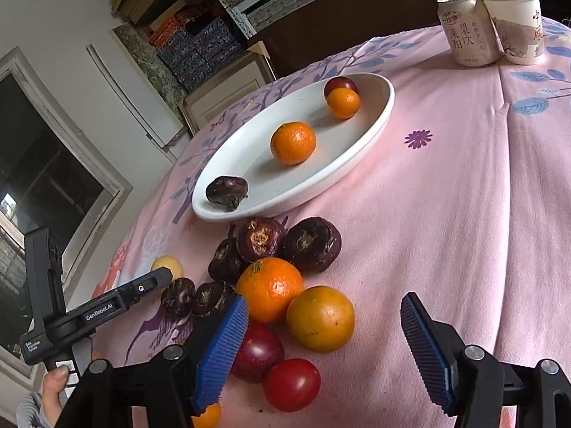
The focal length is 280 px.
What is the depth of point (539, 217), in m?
0.127
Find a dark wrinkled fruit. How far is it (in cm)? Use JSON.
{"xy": [312, 245], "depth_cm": 18.3}
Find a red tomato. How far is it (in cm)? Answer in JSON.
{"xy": [292, 384], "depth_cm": 12.1}
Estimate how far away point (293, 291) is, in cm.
16.4
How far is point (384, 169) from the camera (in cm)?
22.4
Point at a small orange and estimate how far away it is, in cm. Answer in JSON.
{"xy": [294, 140], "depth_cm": 25.8}
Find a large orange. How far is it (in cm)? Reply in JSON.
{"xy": [272, 282], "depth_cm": 16.2}
